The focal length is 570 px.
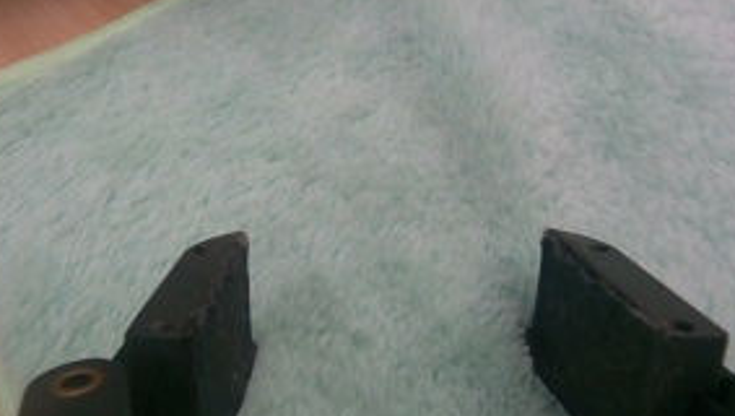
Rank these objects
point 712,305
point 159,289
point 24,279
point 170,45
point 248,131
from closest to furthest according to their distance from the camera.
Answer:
point 159,289, point 712,305, point 24,279, point 248,131, point 170,45

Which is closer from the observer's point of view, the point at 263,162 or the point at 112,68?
the point at 263,162

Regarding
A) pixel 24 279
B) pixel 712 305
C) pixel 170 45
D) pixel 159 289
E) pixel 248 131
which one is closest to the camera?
pixel 159 289

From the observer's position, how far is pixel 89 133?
14.6 centimetres

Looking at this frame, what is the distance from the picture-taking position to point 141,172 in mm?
137

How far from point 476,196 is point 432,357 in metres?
0.039

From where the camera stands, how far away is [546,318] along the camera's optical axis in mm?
90

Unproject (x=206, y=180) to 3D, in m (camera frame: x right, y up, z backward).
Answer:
(-0.039, 0.006, -0.135)

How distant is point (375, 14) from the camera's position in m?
0.167

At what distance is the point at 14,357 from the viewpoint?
0.111 meters

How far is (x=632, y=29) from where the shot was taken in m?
0.156

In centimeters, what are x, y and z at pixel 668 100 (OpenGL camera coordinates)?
(7.3, 2.6, -14.1)

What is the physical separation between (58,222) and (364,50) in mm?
90

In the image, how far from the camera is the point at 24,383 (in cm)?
10.8

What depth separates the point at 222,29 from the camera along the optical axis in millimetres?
168

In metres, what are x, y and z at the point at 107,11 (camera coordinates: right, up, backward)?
(-0.081, 0.061, -0.176)

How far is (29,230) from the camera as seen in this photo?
12.9 centimetres

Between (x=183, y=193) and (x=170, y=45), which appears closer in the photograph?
(x=183, y=193)

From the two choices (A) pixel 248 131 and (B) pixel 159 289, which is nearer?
(B) pixel 159 289

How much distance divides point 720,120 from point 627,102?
21 mm

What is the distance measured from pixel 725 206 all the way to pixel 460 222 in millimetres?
61

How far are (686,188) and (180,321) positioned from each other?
0.343 ft
